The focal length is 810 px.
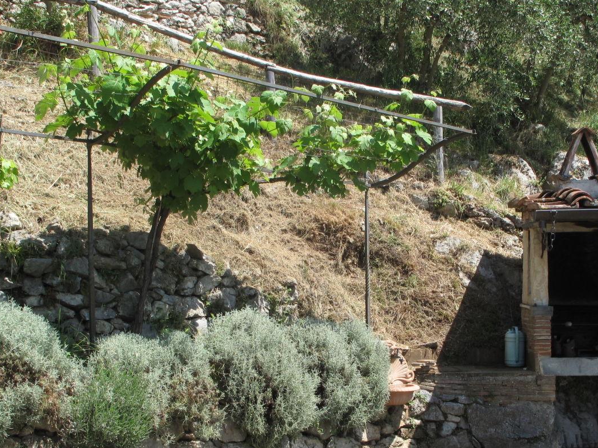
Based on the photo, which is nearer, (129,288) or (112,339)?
(112,339)

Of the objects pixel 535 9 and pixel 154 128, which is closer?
pixel 154 128

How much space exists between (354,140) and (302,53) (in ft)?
27.6

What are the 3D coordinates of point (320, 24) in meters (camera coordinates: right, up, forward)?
(0.43, 3.86, 16.16)

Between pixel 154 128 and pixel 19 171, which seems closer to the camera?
pixel 154 128

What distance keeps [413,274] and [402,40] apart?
6277 mm

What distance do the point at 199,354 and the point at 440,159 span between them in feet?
22.2

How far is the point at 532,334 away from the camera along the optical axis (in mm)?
9073

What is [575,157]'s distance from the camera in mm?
14643

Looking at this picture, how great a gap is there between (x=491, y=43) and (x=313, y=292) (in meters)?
7.17

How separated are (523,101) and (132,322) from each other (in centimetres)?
1114

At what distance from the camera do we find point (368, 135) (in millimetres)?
8252

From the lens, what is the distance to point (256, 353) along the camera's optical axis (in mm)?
7255

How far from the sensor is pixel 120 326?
25.9 feet

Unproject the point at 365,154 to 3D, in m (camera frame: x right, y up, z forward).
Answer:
(0.68, 0.70, 8.28)

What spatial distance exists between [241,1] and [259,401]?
1121 cm

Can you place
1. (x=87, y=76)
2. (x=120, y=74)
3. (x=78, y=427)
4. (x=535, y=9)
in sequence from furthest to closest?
(x=535, y=9), (x=87, y=76), (x=120, y=74), (x=78, y=427)

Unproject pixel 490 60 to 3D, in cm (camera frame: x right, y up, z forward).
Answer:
(341, 289, 1460)

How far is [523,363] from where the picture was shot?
950 cm

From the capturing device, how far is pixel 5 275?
761 centimetres

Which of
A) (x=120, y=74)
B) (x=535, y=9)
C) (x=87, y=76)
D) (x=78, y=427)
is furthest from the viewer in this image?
(x=535, y=9)

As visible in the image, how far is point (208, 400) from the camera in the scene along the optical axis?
22.6 ft

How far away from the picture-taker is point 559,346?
368 inches
